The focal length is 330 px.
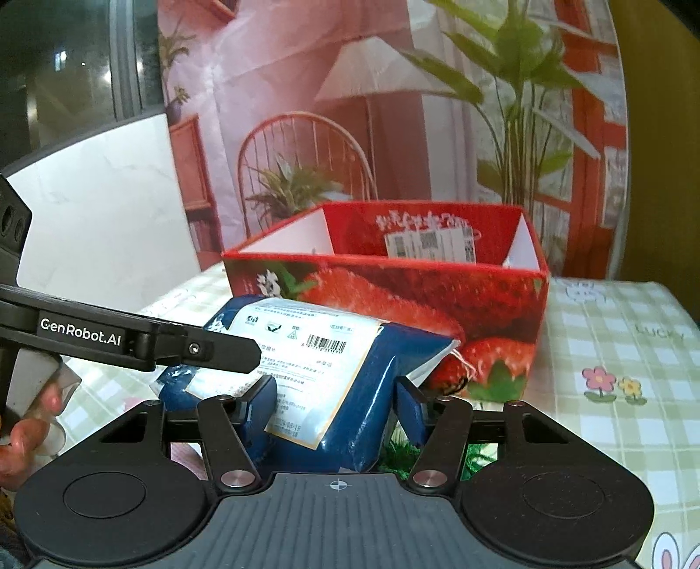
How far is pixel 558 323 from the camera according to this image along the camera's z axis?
1.110 ft

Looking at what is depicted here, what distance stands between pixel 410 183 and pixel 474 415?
58.5 cm

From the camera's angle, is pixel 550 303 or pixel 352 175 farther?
pixel 352 175

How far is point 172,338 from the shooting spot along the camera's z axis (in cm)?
12.1

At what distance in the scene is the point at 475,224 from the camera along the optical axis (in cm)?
39.6

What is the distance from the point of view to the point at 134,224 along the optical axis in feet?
3.368

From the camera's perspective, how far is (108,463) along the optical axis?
0.051 meters

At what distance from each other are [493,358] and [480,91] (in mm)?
479

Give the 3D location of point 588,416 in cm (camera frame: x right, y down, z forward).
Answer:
(22.3, 9.7, 21.1)

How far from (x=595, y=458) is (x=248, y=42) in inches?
35.73

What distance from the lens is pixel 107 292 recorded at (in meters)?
1.023

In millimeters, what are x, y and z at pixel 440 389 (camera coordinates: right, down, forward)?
(94, 75, 274)

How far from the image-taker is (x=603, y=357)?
26.6cm

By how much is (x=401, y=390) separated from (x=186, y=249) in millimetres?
1244

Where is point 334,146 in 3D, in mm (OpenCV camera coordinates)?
(-2, -324, 613)

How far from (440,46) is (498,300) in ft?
1.638

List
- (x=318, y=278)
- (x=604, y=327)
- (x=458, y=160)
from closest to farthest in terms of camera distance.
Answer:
(x=318, y=278), (x=604, y=327), (x=458, y=160)

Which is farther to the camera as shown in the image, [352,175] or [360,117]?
[352,175]

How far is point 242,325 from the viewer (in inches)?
6.83

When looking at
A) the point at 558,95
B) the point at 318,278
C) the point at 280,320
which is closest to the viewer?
the point at 280,320

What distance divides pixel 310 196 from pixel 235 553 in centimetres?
71.9

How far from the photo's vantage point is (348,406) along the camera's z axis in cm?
13.2

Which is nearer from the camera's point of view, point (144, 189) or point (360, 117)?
point (360, 117)
